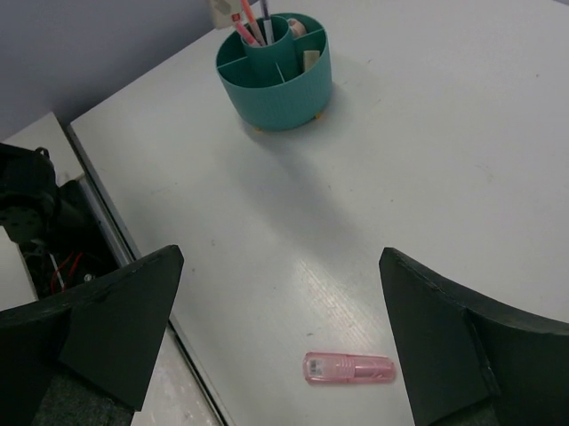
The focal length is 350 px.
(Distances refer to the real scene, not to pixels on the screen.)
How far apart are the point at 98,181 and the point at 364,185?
0.406 meters

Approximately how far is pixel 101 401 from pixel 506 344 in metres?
0.096

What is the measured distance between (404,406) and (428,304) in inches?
10.52

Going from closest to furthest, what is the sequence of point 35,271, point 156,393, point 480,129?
point 156,393 → point 480,129 → point 35,271

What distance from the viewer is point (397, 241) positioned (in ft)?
1.265

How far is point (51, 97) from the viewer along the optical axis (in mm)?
621

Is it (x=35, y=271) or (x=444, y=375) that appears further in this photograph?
(x=35, y=271)

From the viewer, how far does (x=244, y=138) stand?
0.508m

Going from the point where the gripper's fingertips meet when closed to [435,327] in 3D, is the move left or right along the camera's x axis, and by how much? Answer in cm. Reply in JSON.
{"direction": "right", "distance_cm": 4.4}

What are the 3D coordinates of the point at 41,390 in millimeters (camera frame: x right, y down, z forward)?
(-50, 36, 69)

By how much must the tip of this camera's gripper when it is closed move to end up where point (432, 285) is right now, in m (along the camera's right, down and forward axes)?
(0.045, 0.002, -0.051)

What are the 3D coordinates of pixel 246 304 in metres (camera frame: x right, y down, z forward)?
(-0.050, 0.105, 0.386)

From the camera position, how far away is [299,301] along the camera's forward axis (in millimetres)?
375

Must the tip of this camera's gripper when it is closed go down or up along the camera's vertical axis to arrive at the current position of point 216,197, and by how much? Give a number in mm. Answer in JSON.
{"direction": "up", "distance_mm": 37}

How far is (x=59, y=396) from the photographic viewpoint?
0.244 feet

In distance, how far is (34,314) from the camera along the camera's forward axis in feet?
0.247

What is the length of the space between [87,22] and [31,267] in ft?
1.354

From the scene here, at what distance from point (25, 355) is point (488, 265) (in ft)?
1.256

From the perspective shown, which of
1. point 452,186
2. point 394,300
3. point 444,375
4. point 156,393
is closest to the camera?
point 444,375

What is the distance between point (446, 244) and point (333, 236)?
0.122m

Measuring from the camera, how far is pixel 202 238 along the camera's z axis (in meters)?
0.440

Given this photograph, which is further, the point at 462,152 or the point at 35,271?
the point at 35,271

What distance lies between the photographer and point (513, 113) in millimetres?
437

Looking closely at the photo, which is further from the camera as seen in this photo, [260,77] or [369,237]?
[260,77]

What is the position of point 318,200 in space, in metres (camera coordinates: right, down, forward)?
(0.032, -0.013, 0.432)

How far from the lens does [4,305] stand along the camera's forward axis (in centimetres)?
45.3

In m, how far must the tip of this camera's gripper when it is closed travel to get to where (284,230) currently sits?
0.272
